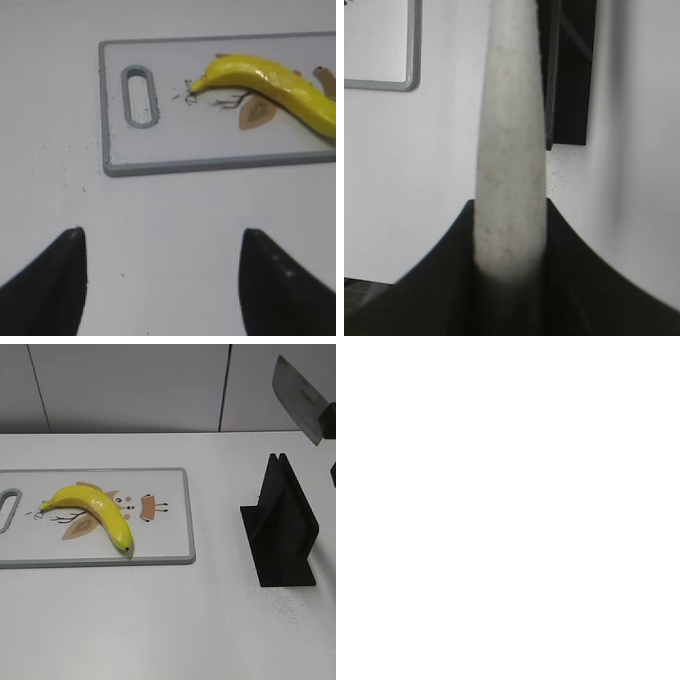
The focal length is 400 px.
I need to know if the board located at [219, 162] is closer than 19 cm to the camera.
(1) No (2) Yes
1
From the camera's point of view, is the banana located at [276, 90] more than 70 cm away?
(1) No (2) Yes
1
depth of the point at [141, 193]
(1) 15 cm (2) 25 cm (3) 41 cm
3
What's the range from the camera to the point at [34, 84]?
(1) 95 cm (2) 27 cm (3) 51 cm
3
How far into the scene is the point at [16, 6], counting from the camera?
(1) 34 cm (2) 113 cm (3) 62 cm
3
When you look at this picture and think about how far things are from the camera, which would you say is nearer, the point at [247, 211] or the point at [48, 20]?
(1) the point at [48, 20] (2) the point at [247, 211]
2
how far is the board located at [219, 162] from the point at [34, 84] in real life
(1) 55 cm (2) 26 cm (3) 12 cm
2
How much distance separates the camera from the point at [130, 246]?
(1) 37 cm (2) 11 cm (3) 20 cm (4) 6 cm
1
